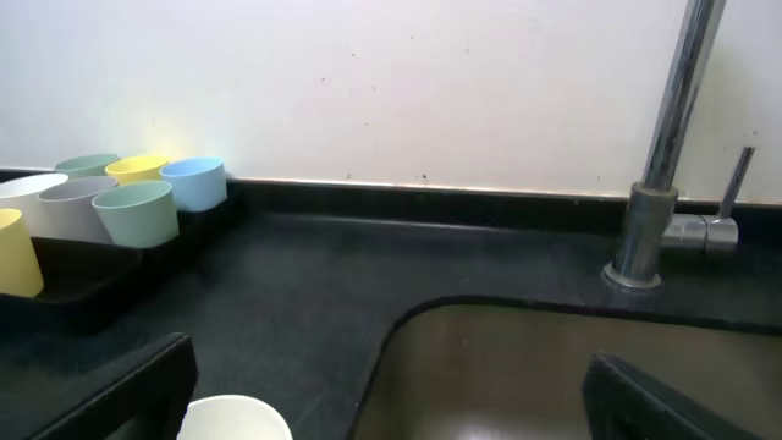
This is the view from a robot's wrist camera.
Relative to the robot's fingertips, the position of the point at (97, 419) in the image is lower.
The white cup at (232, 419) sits 13.3 centimeters from the gripper's fingertips.
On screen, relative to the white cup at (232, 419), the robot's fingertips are higher.
